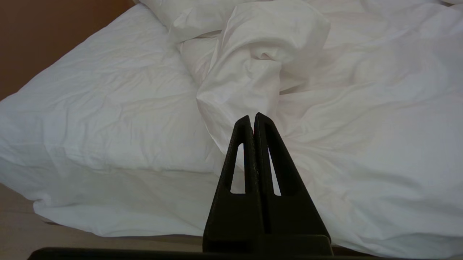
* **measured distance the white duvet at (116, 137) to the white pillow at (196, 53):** 0.282 m.
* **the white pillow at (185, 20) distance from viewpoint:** 0.646 m.
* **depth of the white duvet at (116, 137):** 0.493 m.
